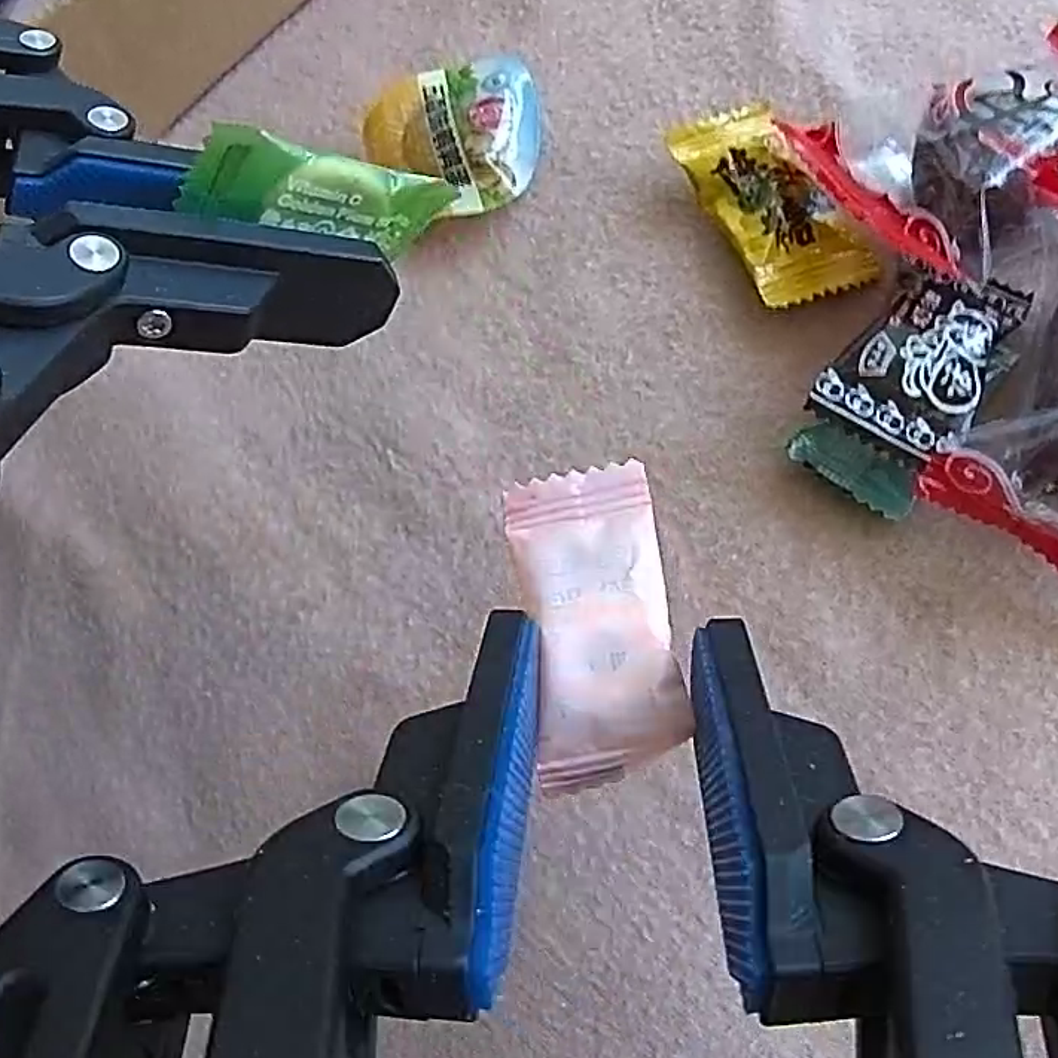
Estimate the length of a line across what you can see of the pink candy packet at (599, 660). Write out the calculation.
Actual size ≈ 4.4 cm
Edge pixels: (564, 475), (621, 777)
Size in pixels = √((621 - 564)² + (777 - 475)²) = 307 px
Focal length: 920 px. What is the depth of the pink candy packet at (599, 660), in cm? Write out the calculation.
Depth = focal length · actual size / size in pixels = 920 · 4.4 / 307 = 13.2 cm
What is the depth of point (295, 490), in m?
0.19
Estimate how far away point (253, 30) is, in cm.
23.4
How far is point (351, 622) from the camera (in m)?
0.17
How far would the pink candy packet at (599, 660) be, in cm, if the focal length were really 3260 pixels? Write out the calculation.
Depth = focal length · actual size / size in pixels = 3260 · 4.4 / 307 = 46.7 cm
